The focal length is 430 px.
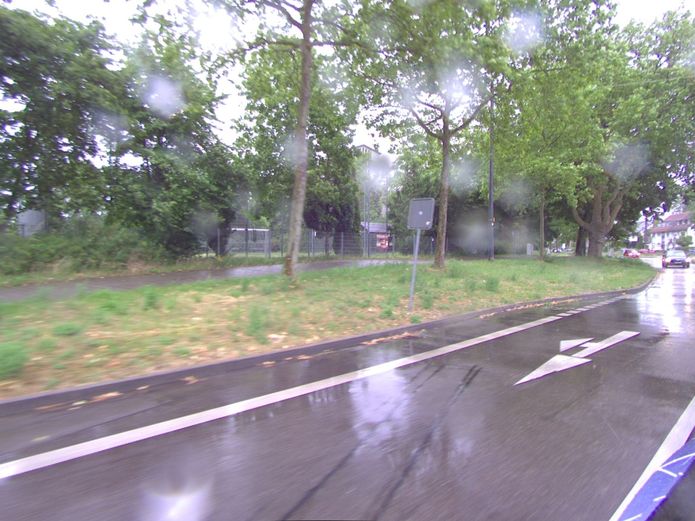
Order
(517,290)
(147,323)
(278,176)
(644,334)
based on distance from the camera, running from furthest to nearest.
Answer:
(278,176)
(517,290)
(644,334)
(147,323)

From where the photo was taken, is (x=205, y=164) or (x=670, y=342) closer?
(x=670, y=342)

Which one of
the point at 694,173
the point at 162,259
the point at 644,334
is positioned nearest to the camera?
the point at 644,334

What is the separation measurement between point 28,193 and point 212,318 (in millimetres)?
12020

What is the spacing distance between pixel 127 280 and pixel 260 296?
515cm

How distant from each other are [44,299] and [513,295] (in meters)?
11.7

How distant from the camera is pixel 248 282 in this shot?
35.8 feet

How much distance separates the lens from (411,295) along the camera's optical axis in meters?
10.9

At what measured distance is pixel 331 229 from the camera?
26272 millimetres

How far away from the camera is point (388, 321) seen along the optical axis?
28.2 ft

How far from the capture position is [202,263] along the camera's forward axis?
656 inches

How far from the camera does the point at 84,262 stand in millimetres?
13510

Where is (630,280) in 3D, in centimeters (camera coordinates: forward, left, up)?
(1867, -1178, -81)

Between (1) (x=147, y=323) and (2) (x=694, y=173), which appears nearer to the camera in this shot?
(1) (x=147, y=323)

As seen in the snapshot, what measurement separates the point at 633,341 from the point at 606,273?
15960 millimetres

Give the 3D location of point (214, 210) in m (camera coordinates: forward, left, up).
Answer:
(16.46, 5.16, 1.88)

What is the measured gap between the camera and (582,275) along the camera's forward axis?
1942 cm

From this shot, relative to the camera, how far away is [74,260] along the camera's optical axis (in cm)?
1305

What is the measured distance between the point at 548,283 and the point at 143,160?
16909 mm

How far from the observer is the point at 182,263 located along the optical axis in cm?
1662

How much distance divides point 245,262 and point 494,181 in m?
16.7

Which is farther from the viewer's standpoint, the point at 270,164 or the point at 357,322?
the point at 270,164

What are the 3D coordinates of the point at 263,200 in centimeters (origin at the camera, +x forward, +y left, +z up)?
(2572, 505, 347)
